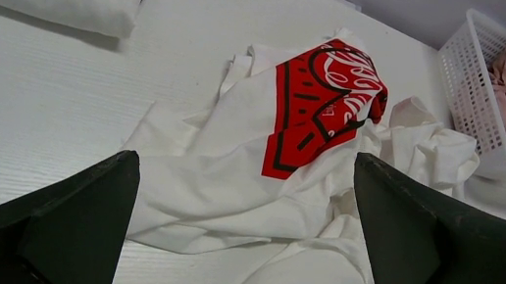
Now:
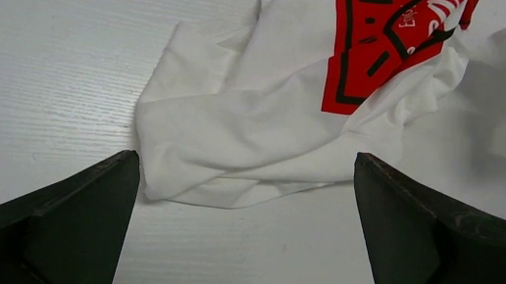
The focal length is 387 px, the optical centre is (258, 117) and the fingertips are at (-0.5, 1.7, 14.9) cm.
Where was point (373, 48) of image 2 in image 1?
[302, 129]
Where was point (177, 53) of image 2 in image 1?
[150, 124]
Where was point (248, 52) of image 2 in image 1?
[206, 128]
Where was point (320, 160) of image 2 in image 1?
[260, 218]
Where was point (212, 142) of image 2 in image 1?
[171, 192]
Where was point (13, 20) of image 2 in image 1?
[7, 97]
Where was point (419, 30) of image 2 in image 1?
[337, 119]
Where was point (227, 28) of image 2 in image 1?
[191, 109]
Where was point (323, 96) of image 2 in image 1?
[263, 163]
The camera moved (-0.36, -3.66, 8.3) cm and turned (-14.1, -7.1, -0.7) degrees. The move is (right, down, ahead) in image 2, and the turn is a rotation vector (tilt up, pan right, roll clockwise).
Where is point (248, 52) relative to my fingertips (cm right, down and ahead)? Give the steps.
Same point in image 1: (206, 128)
Lens distortion: small
With the camera's turn undone = (206, 128) rotated by (14.1, 7.1, 0.7) degrees = (254, 31)
Shift in y = 31 − 52 = -21 px
Pixels from centre = 31 − 117 = -86 px
Depth = (focal length × move down − pixels from centre × move ahead) ÷ shift = (387 × (-3.66) − (-86) × 8.3) ÷ (-21) = (-1416.42 − (-713.8)) ÷ (-21) = -702.62 ÷ (-21) = 33.5 cm
Right of the camera = (x − centre x) × depth ÷ focal length = (248 − 258) × 33.5 ÷ 387 = -0.9 cm
Down from the camera = (y − centre y) × depth ÷ focal length = (52 − 117) × 33.5 ÷ 387 = -5.6 cm
From the fingertips = (right, down, depth) − fingertips = (-0.9, -5.6, 33.5) − (-0.5, 1.7, 14.9) = (-0.4, -7.3, 18.6) cm
Is that point where the fingertips would close? no
